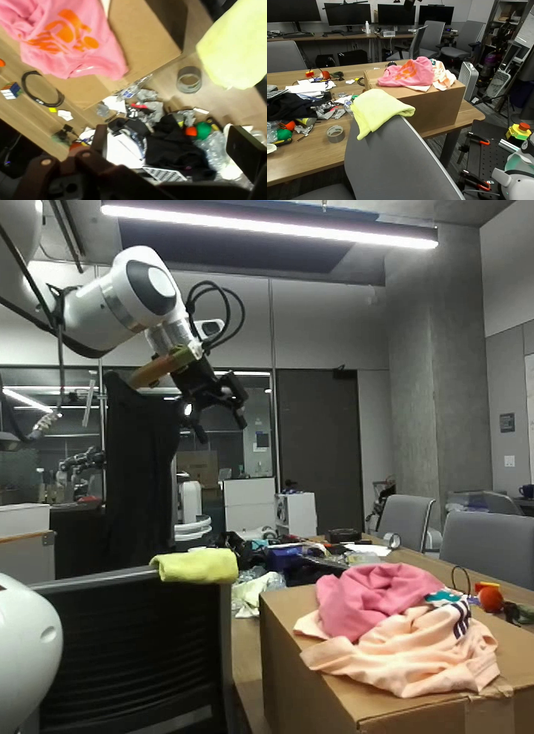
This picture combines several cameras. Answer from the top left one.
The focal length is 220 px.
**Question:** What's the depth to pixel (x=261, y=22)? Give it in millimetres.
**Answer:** 330 millimetres

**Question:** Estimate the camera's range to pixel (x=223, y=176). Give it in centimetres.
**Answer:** 101.1 centimetres

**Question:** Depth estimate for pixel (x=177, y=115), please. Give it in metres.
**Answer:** 0.944 metres

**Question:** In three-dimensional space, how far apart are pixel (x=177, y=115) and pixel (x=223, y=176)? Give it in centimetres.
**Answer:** 36.0 centimetres

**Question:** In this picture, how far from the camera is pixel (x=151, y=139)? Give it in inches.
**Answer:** 39.4 inches

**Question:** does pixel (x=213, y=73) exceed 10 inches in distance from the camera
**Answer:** Yes

